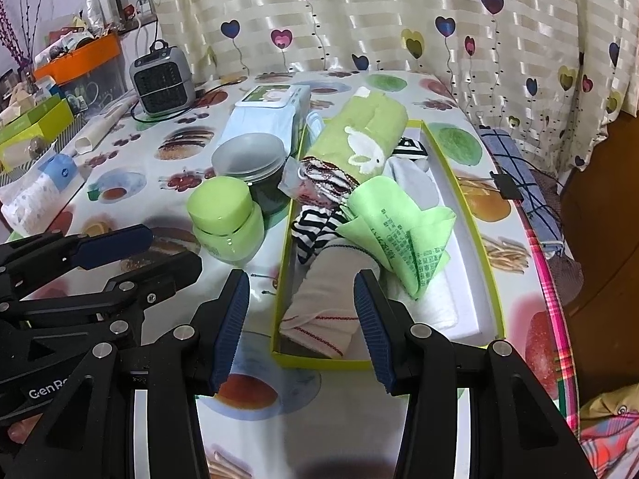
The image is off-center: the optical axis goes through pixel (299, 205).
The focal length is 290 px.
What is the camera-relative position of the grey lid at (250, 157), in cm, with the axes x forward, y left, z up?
[25.5, 4.4, 4.4]
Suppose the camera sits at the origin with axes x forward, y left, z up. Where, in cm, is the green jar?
[20.4, 5.6, -0.3]
